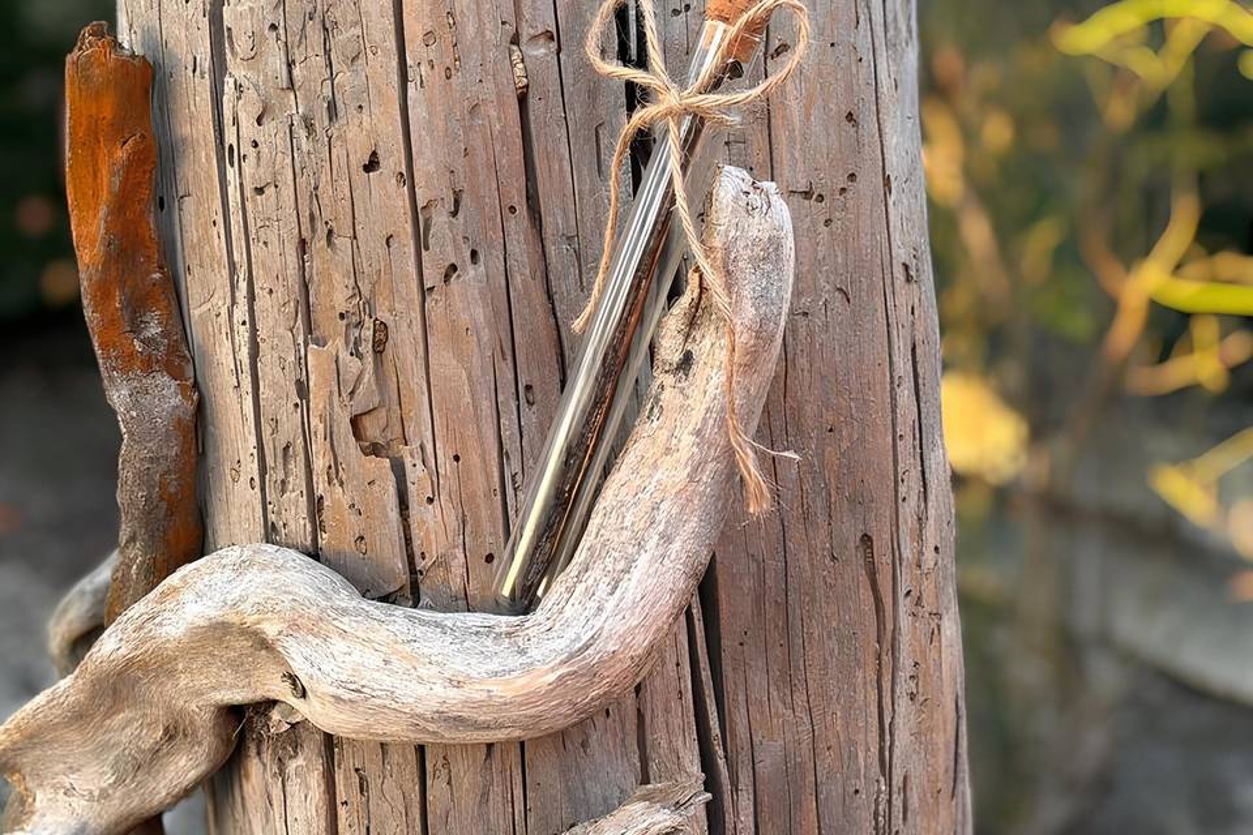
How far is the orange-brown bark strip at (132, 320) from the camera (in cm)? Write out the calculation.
Endpoints: (106, 26), (155, 587)
True size ~ 16.4 cm
Size in pixels = sqrt((155 - 106)**2 + (587 - 26)**2) = 563 px
Focal length ~ 4330 px
Distance from the camera = focal length * true size / size in pixels = 4330 * 16.4 / 563 = 126.1 cm
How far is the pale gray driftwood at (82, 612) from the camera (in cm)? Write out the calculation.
Endpoints: (118, 552), (49, 655)
True size ~ 3.8 cm
Size in pixels = sqrt((118 - 49)**2 + (655 - 552)**2) = 124 px
Distance from the camera = focal length * true size / size in pixels = 4330 * 3.8 / 124 = 132.7 cm
